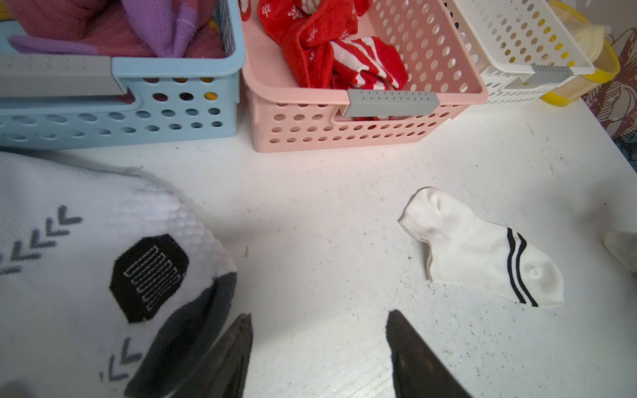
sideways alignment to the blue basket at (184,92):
84 mm left
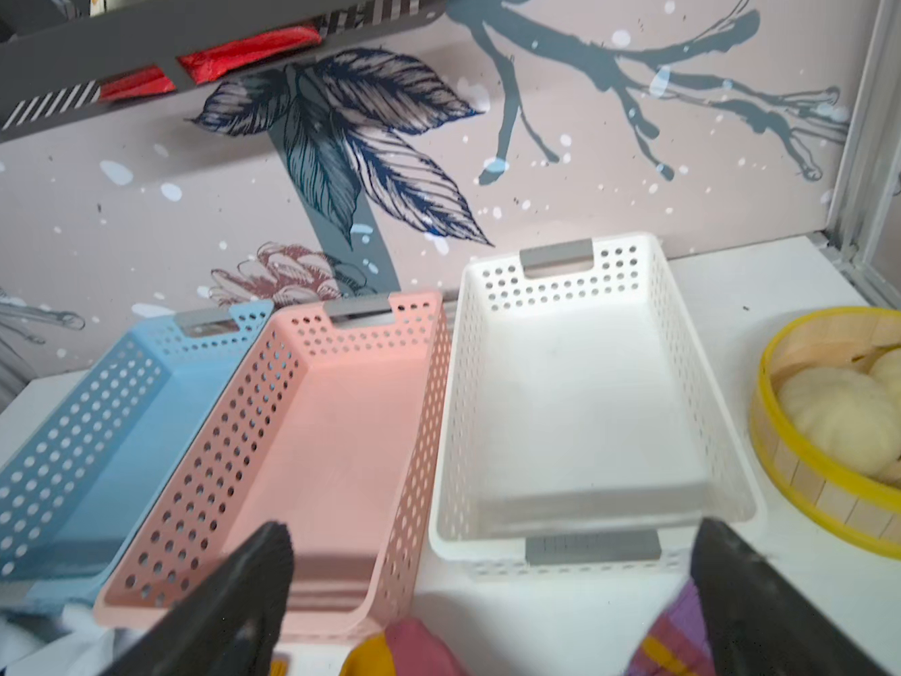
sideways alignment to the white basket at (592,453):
89 mm right
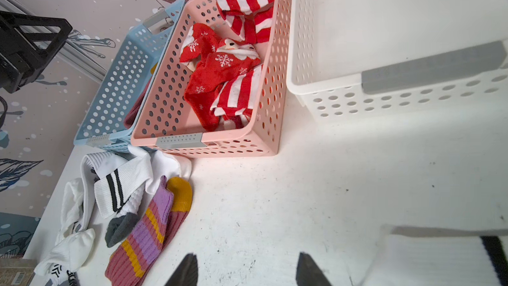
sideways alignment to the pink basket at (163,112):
140 mm left
